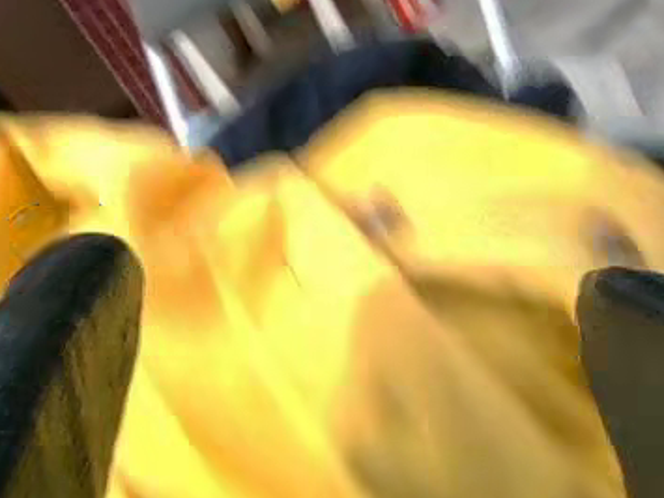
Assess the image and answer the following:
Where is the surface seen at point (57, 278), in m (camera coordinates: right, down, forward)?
(-0.031, 0.003, 0.084)

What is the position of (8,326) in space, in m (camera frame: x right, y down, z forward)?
(-0.032, 0.008, 0.074)

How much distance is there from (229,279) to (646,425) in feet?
0.302

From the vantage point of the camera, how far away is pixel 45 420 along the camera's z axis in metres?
0.067

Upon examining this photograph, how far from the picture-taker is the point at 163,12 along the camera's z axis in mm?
959

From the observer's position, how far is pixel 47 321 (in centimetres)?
7.5

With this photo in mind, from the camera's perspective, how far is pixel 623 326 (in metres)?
0.094

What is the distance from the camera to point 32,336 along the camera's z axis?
0.236 ft

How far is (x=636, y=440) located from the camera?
0.303 feet

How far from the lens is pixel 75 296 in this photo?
0.082m

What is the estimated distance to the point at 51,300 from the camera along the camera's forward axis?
0.261 ft

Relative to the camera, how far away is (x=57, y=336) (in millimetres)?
74

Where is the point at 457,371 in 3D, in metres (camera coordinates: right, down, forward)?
(0.020, 0.020, 0.126)
